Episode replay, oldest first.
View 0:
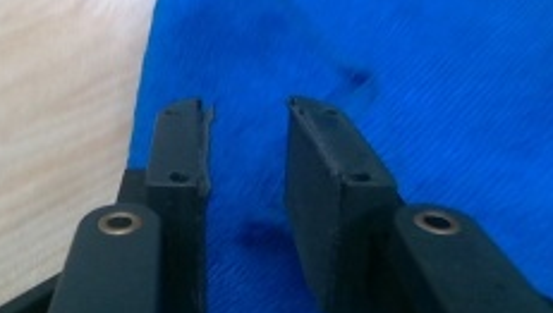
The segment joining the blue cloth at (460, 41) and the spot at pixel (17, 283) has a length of 159 millimetres.
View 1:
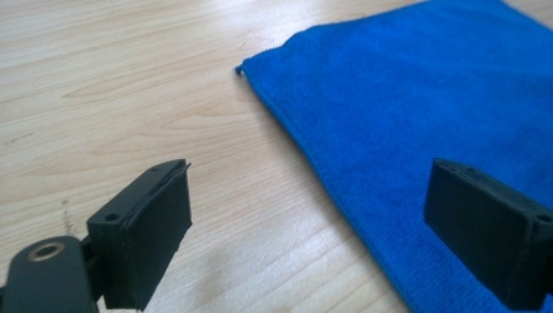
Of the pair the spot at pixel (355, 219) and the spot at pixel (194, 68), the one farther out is the spot at pixel (194, 68).
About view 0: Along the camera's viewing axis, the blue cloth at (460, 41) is 187 millimetres out.
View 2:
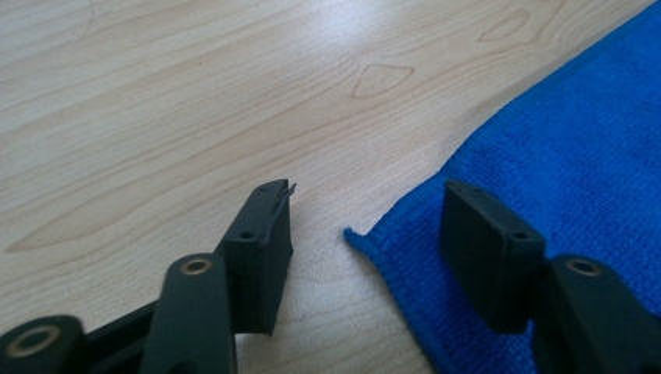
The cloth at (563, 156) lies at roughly 109 millimetres from the camera.
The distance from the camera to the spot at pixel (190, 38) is 147 millimetres.
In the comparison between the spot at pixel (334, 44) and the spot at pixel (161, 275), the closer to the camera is the spot at pixel (161, 275).
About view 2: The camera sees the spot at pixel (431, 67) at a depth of 146 millimetres.
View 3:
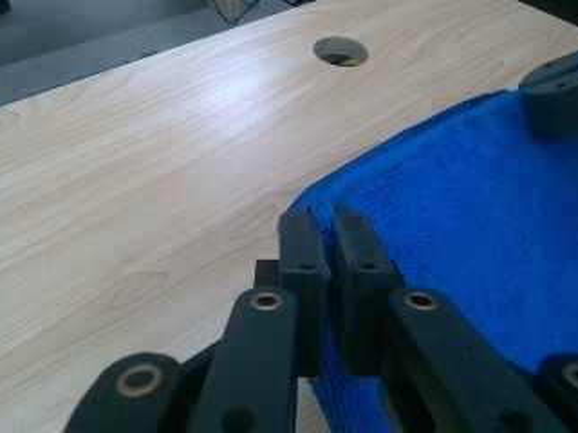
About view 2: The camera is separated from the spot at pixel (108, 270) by 103 millimetres.
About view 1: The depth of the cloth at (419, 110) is 196 millimetres.
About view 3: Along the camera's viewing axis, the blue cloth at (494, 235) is 137 millimetres out.
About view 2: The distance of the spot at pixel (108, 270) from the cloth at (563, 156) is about 148 millimetres.
